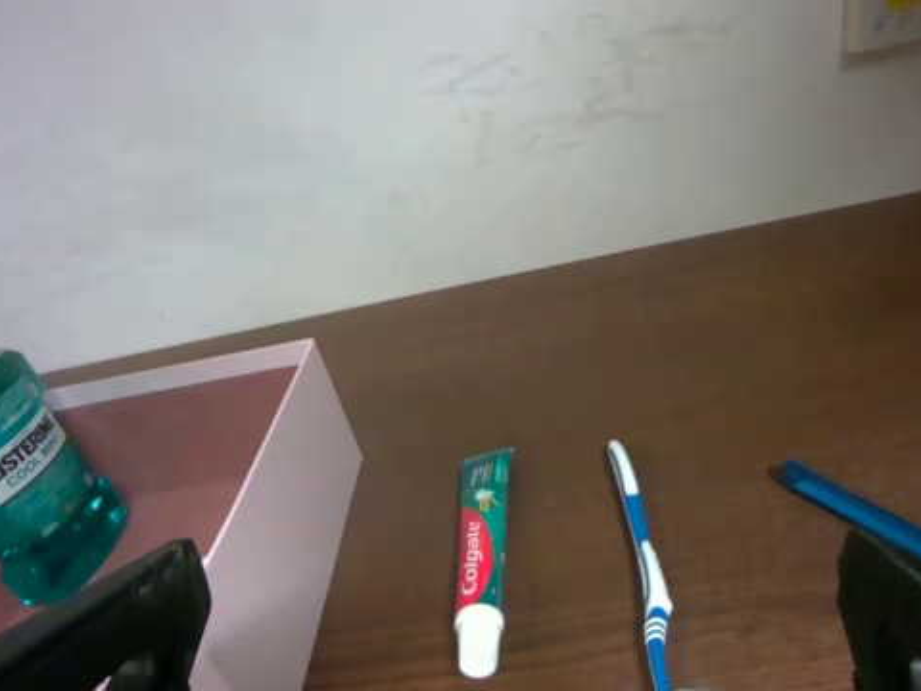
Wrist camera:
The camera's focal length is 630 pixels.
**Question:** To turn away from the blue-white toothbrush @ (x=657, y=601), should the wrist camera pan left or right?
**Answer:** left

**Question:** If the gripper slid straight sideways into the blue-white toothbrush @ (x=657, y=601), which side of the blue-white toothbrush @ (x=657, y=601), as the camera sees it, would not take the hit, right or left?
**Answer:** right

